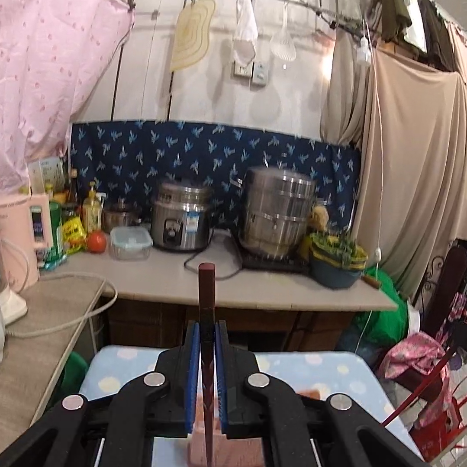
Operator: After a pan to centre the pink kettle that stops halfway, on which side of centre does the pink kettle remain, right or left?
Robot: left
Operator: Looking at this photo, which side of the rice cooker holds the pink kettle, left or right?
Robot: left
